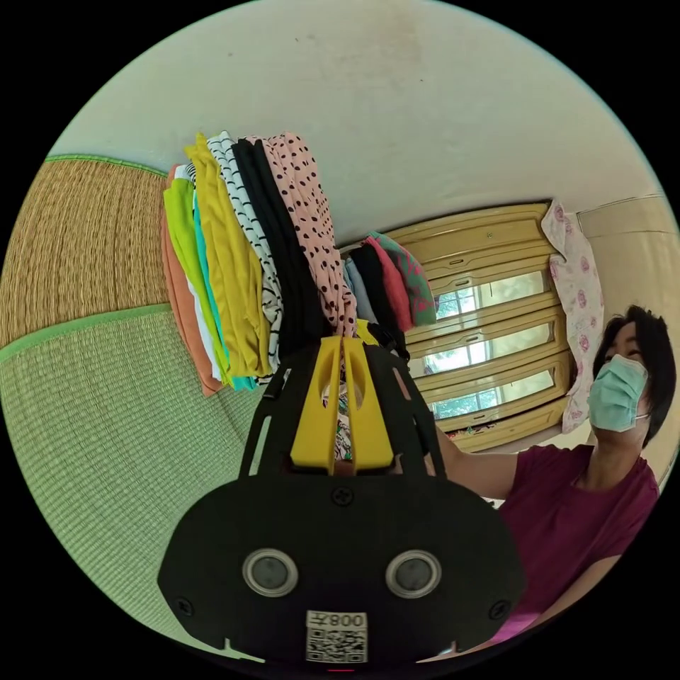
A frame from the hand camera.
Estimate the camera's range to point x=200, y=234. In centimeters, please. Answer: about 30.6 centimeters
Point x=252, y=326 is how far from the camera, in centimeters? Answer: about 30.7 centimeters
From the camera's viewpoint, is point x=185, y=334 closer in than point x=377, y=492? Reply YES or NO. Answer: NO
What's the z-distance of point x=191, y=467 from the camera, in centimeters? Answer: about 35.1 centimeters
